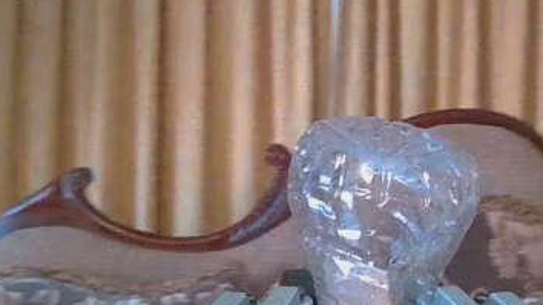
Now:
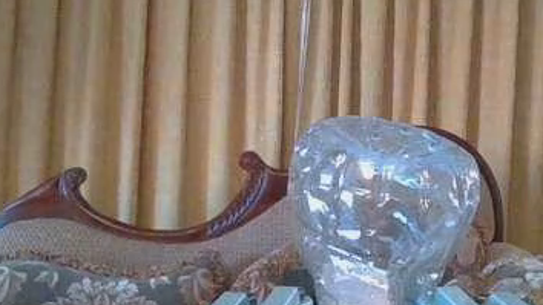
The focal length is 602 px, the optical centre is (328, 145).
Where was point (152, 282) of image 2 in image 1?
[166, 301]
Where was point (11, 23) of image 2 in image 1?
[13, 10]
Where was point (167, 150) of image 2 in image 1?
[187, 145]
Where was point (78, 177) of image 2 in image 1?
[82, 178]
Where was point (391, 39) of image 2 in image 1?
[435, 11]
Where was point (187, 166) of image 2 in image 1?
[210, 161]
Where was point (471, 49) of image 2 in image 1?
[527, 20]
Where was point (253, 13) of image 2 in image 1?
out of view
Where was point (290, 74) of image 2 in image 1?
[321, 55]
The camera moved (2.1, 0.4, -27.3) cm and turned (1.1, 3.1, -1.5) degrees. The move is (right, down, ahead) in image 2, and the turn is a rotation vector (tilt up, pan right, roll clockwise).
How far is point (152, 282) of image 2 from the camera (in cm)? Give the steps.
Match in image 1: (166, 301)
Lens distortion: small
With the camera's turn undone = (166, 301) rotated by (-1.1, -3.1, 1.5) degrees = (125, 311)
Parallax in y = 311 - 282 = 29 px
Pixels from centre = 311 - 145 = 166 px
Depth = (focal length · move down - pixels from centre · move ahead) / parallax = (602 · 0.4 - 166 · (-27.3)) / 29 = (240.8 - (-4531.8)) / 29 = 4772.6 / 29 = 164.6 cm
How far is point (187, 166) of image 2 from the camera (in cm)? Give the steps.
Match in image 1: (210, 161)
Lens distortion: small
With the camera's turn undone = (210, 161) rotated by (-1.1, -3.1, 1.5) degrees = (175, 169)
Parallax in x = 175 - 187 = -12 px
Pixels from centre = 175 - 328 = -153 px
Depth = (focal length · move right - pixels from centre · move ahead) / parallax = (602 · 2.1 - (-153) · (-27.3)) / (-12) = (1264.2 - 4176.9) / (-12) = -2912.7 / (-12) = 242.7 cm
